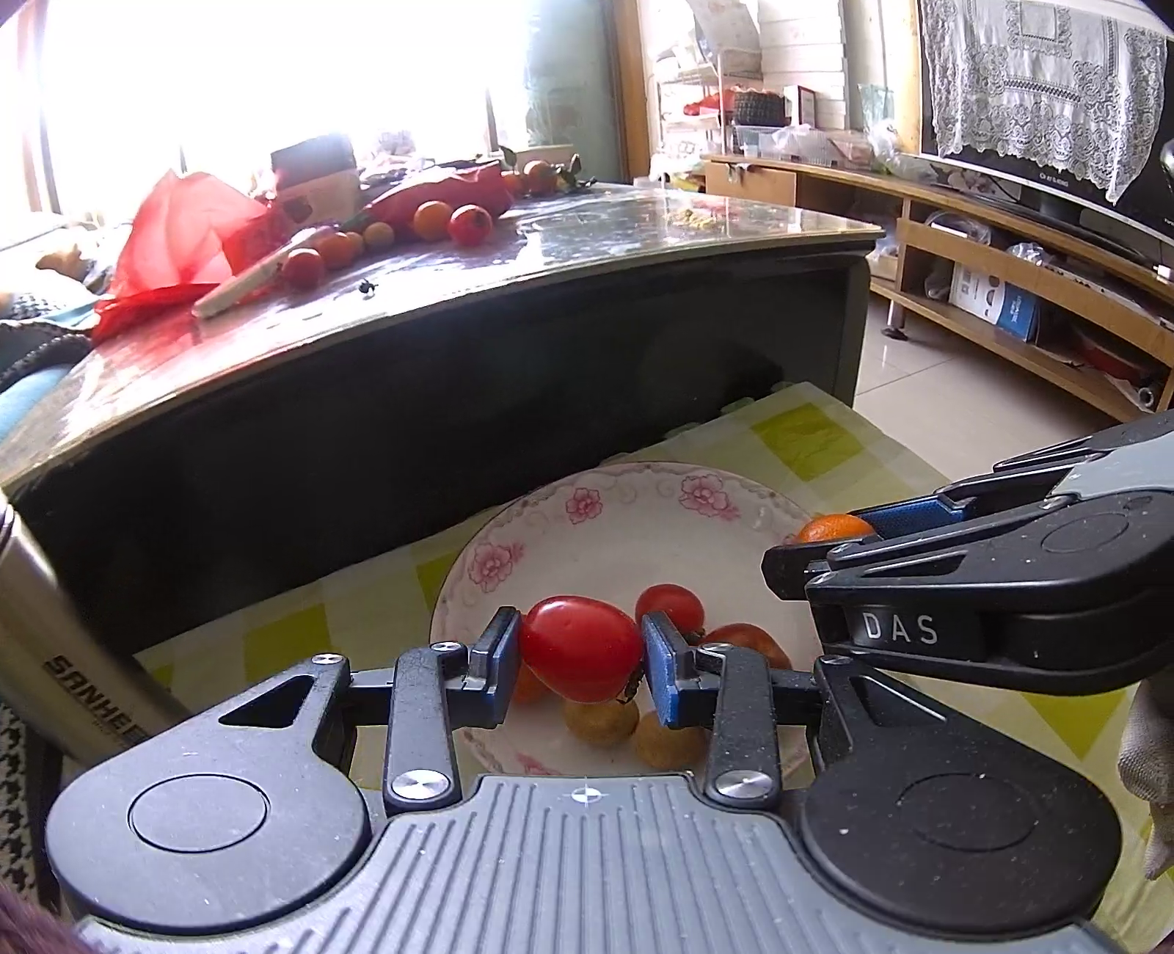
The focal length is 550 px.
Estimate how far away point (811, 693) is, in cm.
9.3
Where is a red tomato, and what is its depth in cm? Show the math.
Location: (585, 647)
Edges: (527, 614), (630, 677)
Size in pixels = √((630 - 527)² + (677 - 614)²) = 121 px
Real size ≈ 3.1 cm
Distance from the camera = focal length × real size / size in pixels = 550 × 3.1 / 121 = 14.1 cm
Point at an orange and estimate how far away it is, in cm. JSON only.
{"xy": [833, 525], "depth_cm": 17.1}
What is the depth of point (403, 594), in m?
0.279
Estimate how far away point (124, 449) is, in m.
0.186
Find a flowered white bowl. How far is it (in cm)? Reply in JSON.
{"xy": [613, 531], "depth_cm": 28.1}
